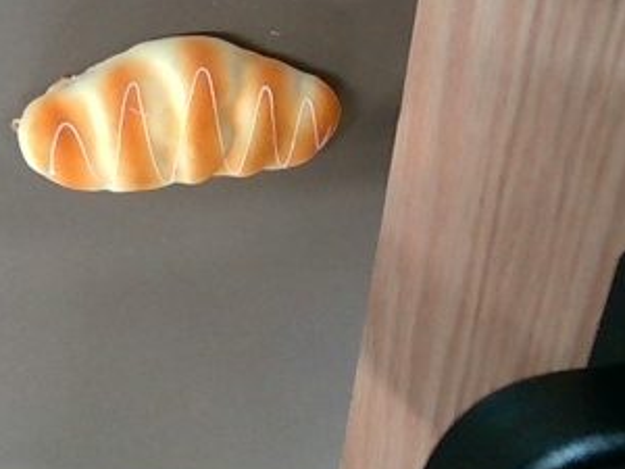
the striped orange bread roll actual length:
13 cm.
the striped orange bread roll measured width:
6 cm.
range to the striped orange bread roll:
32 cm.
